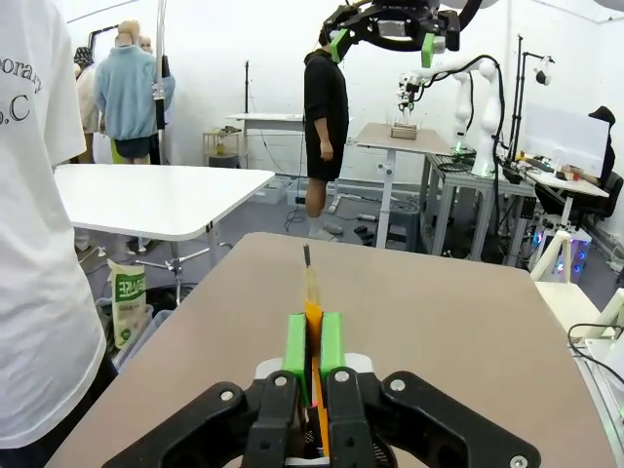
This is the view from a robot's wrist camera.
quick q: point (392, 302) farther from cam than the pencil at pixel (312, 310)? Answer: yes
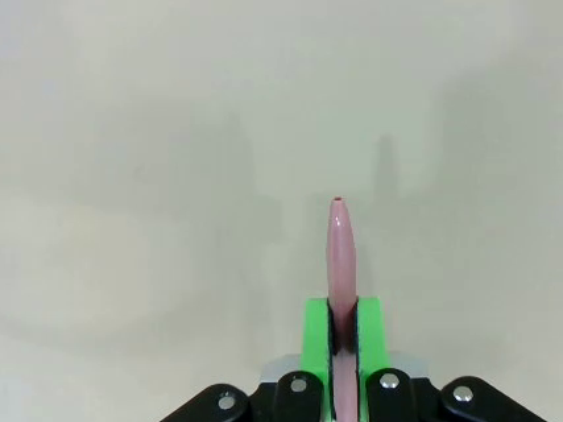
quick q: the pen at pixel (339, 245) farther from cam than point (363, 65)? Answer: no
